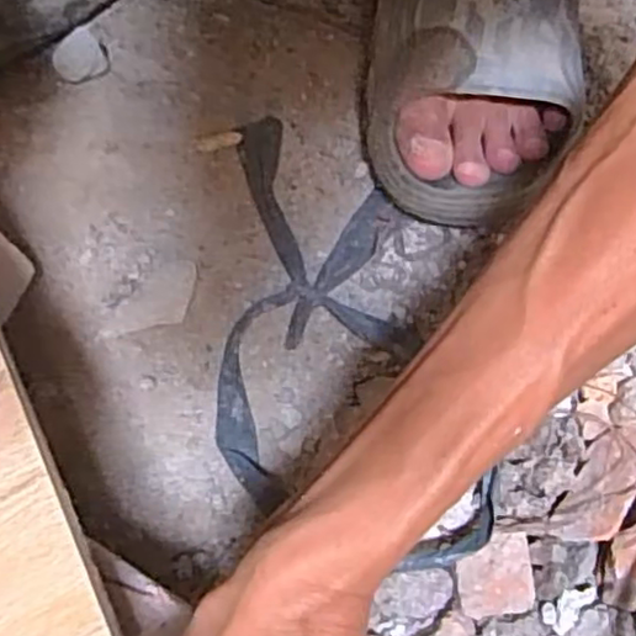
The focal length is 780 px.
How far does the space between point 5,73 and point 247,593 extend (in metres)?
0.401

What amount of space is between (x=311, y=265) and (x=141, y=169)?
111mm

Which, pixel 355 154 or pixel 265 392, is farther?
pixel 355 154

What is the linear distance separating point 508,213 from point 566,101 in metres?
0.070

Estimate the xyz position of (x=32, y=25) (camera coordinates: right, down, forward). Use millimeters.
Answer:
(-158, -166, 508)

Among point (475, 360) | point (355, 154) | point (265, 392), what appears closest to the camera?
point (475, 360)

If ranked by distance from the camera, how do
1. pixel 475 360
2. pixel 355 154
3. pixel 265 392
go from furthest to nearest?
1. pixel 355 154
2. pixel 265 392
3. pixel 475 360

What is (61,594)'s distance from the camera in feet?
0.838

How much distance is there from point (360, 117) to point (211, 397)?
0.199 metres

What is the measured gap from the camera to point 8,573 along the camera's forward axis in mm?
263

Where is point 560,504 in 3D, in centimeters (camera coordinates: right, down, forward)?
(12.1, 9.4, 37.1)

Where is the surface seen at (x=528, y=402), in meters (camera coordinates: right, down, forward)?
(0.063, 0.025, 0.224)

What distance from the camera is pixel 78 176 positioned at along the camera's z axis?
0.469 m

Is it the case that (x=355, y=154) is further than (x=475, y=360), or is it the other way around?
(x=355, y=154)

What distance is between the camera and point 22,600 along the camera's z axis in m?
0.257

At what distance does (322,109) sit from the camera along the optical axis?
1.626 feet

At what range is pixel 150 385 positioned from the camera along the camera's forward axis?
41.1 centimetres

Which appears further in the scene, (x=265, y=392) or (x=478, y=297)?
(x=265, y=392)

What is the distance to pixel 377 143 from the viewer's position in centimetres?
44.6

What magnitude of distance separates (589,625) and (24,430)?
0.261 metres

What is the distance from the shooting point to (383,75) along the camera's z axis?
454mm

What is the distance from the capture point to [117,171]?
0.468 metres

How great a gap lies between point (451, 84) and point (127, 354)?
221mm
